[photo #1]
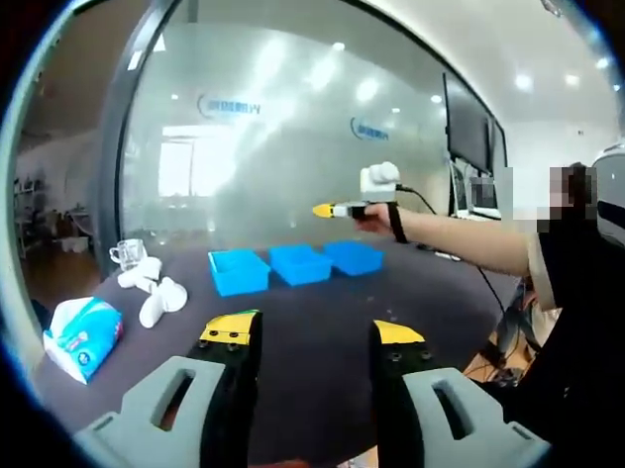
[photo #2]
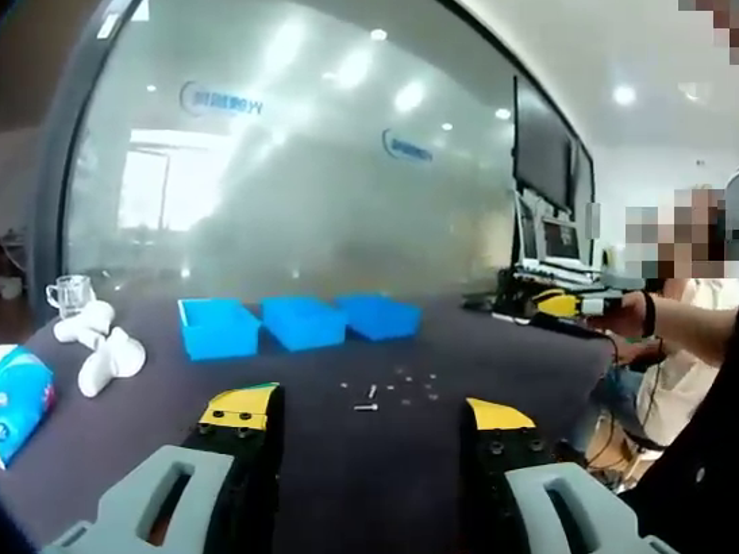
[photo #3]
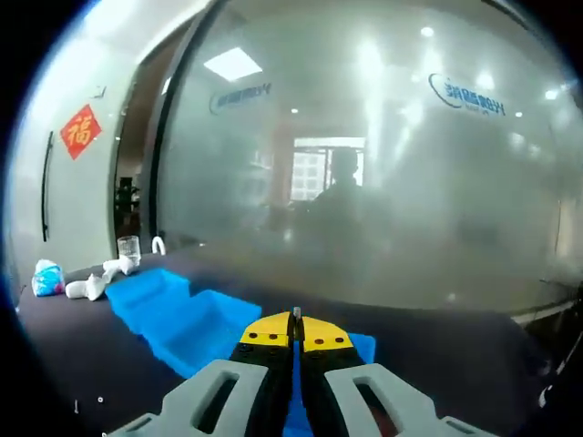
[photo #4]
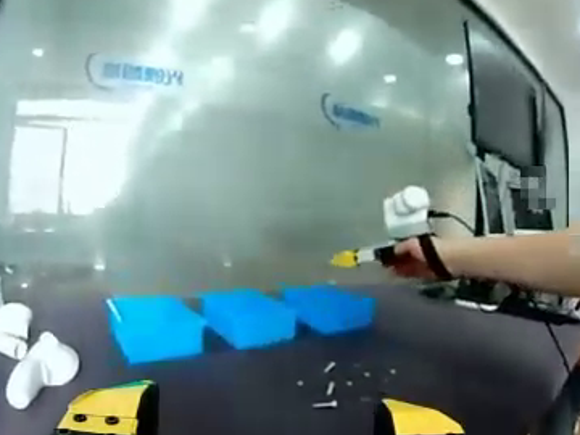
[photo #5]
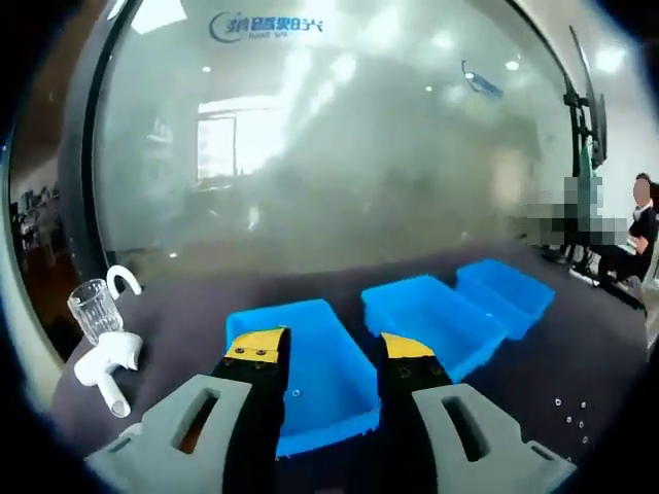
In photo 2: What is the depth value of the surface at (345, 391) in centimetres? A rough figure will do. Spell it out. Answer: thirty-four centimetres
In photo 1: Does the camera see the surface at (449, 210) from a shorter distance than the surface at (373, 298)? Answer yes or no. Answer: no
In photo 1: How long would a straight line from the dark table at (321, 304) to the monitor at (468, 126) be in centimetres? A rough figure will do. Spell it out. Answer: ninety-nine centimetres
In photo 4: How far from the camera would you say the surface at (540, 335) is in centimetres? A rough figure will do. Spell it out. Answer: fifty-three centimetres
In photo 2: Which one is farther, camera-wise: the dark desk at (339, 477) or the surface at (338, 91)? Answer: the surface at (338, 91)
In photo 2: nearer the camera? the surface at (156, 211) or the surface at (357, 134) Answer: the surface at (156, 211)
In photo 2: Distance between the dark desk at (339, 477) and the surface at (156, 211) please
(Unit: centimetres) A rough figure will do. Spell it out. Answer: sixty-nine centimetres
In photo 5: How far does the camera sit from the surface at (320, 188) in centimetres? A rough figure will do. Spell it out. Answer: forty-one centimetres
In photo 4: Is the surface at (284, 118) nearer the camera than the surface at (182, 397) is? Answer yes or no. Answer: no
